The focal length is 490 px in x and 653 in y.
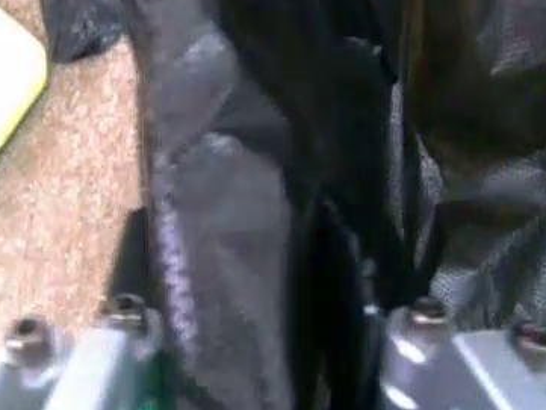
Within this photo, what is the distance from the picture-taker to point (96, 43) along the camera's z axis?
1.085 feet

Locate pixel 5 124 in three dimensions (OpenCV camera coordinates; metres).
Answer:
(-0.168, -0.038, 0.288)

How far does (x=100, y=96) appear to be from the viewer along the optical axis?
0.330 metres

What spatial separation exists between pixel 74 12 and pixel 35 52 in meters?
0.041

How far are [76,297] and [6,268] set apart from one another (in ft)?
0.152

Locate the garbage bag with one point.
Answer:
(227, 251)

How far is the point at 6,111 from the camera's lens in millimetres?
287

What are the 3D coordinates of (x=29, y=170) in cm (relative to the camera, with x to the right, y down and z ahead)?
(-16.2, -1.7, 30.7)

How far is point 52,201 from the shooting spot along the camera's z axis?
30.9 cm

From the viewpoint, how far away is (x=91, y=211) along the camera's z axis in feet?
1.035

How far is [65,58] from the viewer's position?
32.2cm

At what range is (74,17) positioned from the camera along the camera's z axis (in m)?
0.326

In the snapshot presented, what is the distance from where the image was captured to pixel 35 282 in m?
0.297
